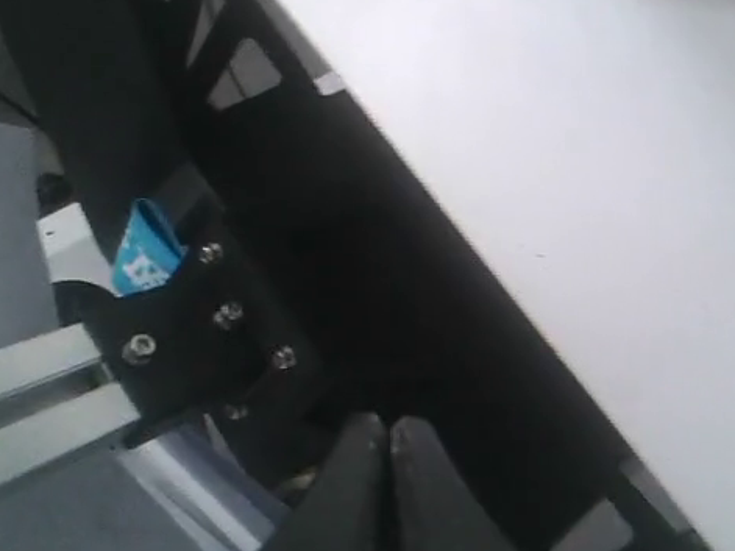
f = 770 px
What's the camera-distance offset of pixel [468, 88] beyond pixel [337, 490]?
approx. 0.159m
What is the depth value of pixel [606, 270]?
approx. 0.234m
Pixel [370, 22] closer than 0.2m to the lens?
no
